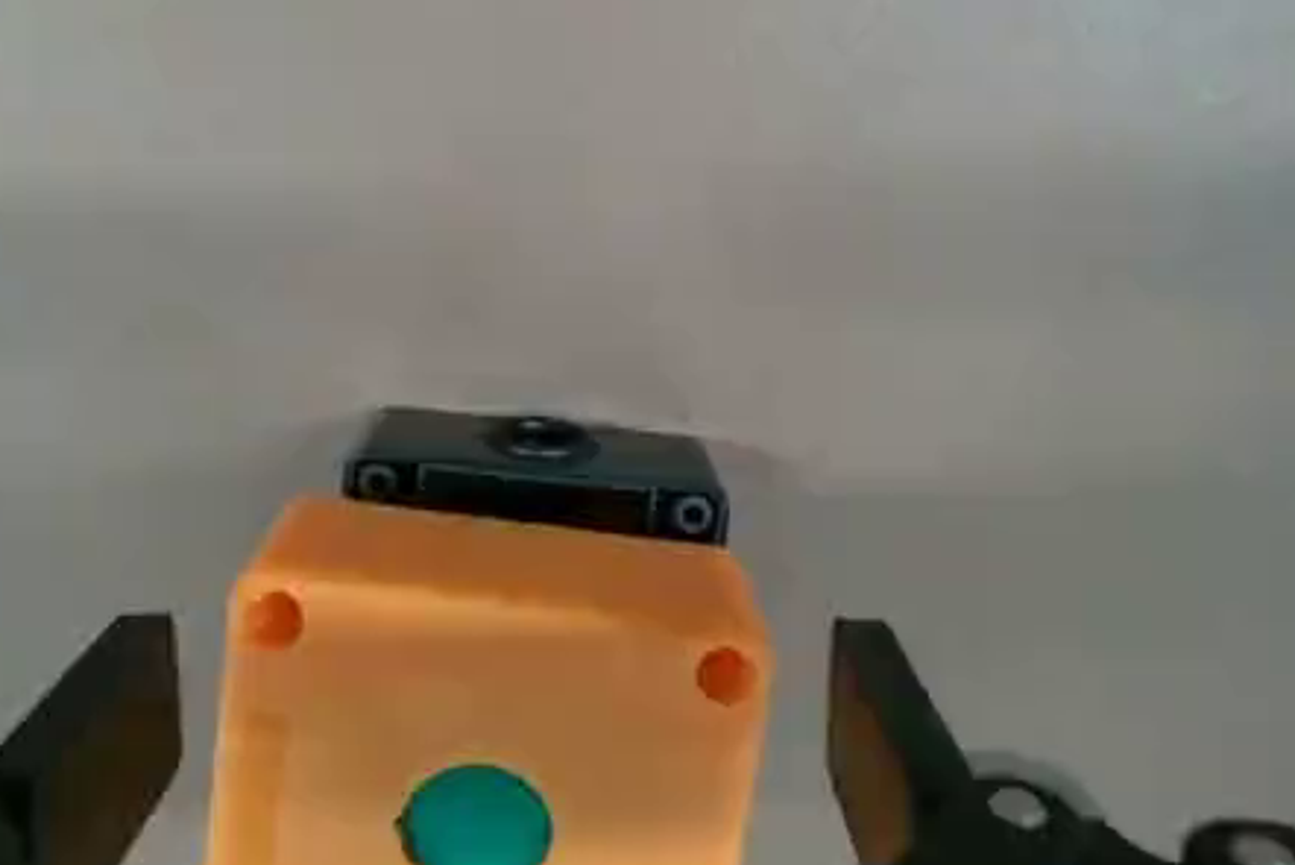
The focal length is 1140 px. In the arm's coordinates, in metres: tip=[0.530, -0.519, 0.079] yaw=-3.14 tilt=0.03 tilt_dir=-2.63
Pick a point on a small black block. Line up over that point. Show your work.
Small black block: pixel (534, 473)
Spot straight below the gripper: (510, 637)
Gap right in the image ≈ 0.002 m
Gap up in the image ≈ 0.009 m
Image right, in the arm's axes = (cos(yaw), sin(yaw)) = (cos(-3.14), sin(-3.14)) = (-1.000, -0.002)
Image up, in the arm's axes = (-sin(yaw), cos(yaw)) = (0.002, -1.000)
Move = gap right · image right + gap up · image up = 0.002 · (-1.000, -0.002) + 0.009 · (0.002, -1.000) = (-0.002, -0.009) m
Target = tip + move = (0.530, -0.519) + (-0.002, -0.009) = (0.528, -0.528) m
Distance to move = √((-0.002)² + (-0.009)²) = 0.009 m
Lined up before the move (within 0.02 m)? 0.009 < 0.02, so yes
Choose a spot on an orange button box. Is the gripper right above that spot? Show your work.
Orange button box: pixel (493, 725)
Spot straight below the gripper: (510, 637)
Gap right in the image ≈ -0.002 m
Gap up in the image ≈ -0.011 m
Image right, in the arm's axes = (cos(yaw), sin(yaw)) = (cos(-3.14), sin(-3.14)) = (-1.000, -0.002)
Image up, in the arm's axes = (-sin(yaw), cos(yaw)) = (0.002, -1.000)
Move = gap right · image right + gap up · image up = -0.002 · (-1.000, -0.002) + (-0.011) · (0.002, -1.000) = (0.002, 0.011) m
Target = tip + move = (0.530, -0.519) + (0.002, 0.011) = (0.532, -0.508) m
Distance to move = √(0.002² + 0.011²) = 0.011 m
Lined up (within 0.02 m)? 0.011 < 0.02, so yes
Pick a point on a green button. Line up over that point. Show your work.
Green button: pixel (481, 834)
Spot straight below the gripper: (510, 637)
Gap right in the image ≈ -0.004 m
Gap up in the image ≈ -0.027 m
Image right, in the arm's axes = (cos(yaw), sin(yaw)) = (cos(-3.14), sin(-3.14)) = (-1.000, -0.002)
Image up, in the arm's axes = (-sin(yaw), cos(yaw)) = (0.002, -1.000)
Move = gap right · image right + gap up · image up = -0.004 · (-1.000, -0.002) + (-0.027) · (0.002, -1.000) = (0.004, 0.027) m
Target = tip + move = (0.530, -0.519) + (0.004, 0.027) = (0.534, -0.492) m
Distance to move = √(0.004² + 0.027²) = 0.027 m
Lined up before the move (within 0.02 m)? 0.027 ≥ 0.02, so no
